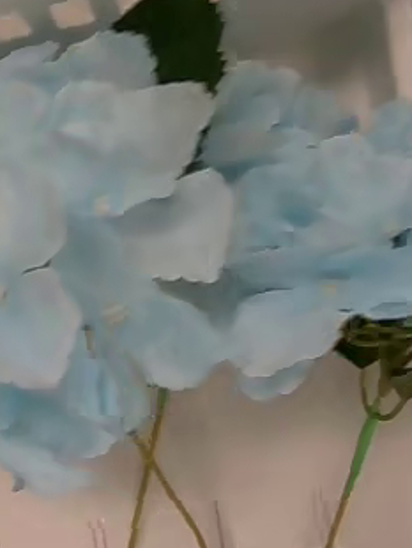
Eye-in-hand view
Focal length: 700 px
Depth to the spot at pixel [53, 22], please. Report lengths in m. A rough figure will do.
~0.26m

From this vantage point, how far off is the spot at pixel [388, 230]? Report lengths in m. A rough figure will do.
~0.19m

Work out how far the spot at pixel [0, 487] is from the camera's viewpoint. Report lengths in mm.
~332mm

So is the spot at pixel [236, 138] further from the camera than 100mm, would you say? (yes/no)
yes

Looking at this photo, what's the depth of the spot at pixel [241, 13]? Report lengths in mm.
~277mm

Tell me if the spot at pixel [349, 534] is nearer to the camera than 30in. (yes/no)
yes

